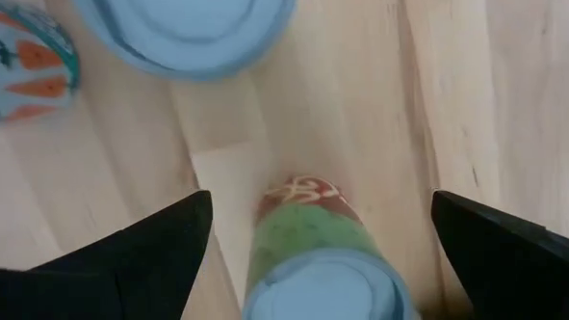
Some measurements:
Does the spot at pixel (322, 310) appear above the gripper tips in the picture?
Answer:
No.
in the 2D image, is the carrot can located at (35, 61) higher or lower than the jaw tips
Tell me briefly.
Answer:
In the 2D image, the carrot can located at (35, 61) appears higher than the jaw tips.
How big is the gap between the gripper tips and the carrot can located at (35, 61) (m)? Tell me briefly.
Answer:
My estimate: 0.138 m.
